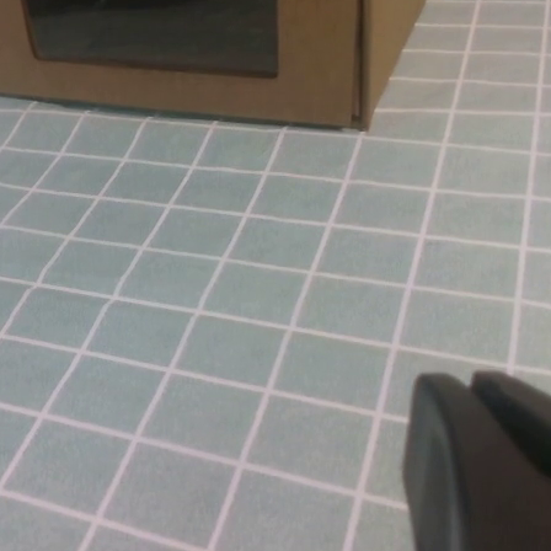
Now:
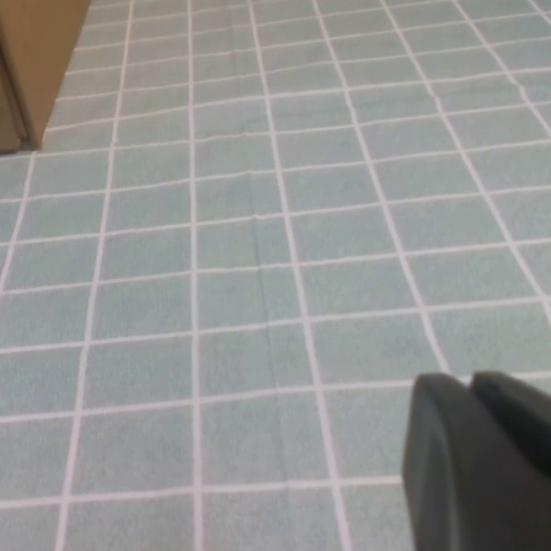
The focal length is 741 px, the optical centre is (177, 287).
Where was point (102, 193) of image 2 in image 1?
[427, 191]
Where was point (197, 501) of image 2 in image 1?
hidden
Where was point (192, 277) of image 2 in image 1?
[515, 306]
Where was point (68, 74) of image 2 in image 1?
[405, 51]
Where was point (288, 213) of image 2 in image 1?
out of view
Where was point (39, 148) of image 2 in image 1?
[367, 129]
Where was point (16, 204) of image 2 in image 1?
[337, 185]
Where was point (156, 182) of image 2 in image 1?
[487, 192]
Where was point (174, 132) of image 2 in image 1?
[513, 138]
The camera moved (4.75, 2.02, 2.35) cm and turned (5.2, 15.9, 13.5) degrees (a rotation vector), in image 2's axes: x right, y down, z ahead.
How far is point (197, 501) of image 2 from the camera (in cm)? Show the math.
Match in image 1: hidden, so can't triangulate
Depth ~ 24.7 cm
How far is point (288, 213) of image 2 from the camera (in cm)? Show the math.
Match in image 1: out of view, so can't triangulate
Depth ~ 35.7 cm
